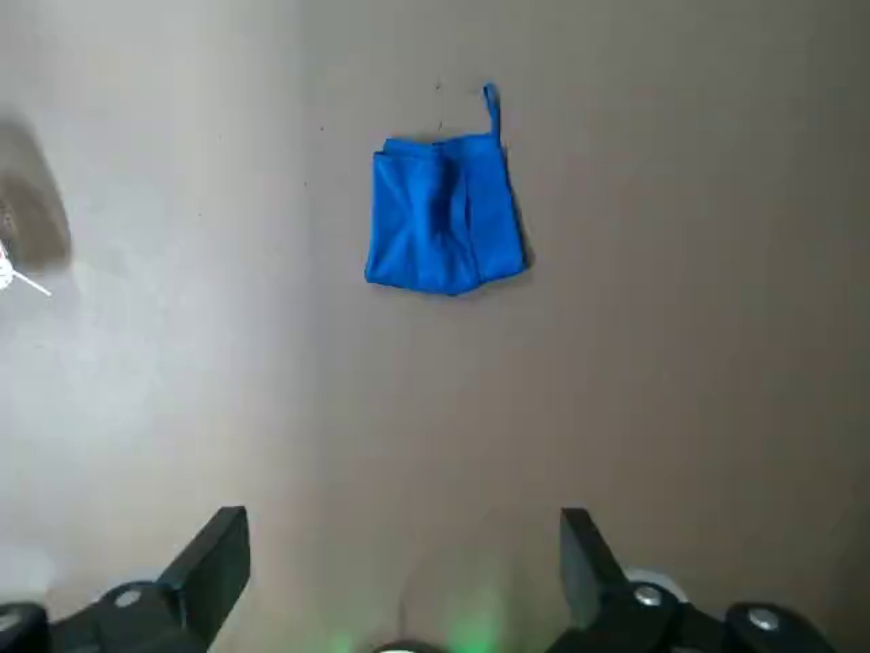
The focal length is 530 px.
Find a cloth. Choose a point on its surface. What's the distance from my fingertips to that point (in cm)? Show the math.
Where the fingertips would meet: pixel (407, 513), depth ≈ 15.6 cm
Cloth: pixel (445, 227), depth ≈ 53.0 cm
Forward = object depth − fingertip depth = 53.0 − 15.6 = 37.4 cm
Right of the fingertips ≈ 1.7 cm
Down from the fingertips ≈ -15.6 cm
Straight-line distance = √(forward² + right² + down²) = √(37.4² + 1.7² + (-15.6)²) = 40.6 cm
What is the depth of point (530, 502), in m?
0.625
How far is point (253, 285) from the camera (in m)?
0.560
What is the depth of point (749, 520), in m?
0.632
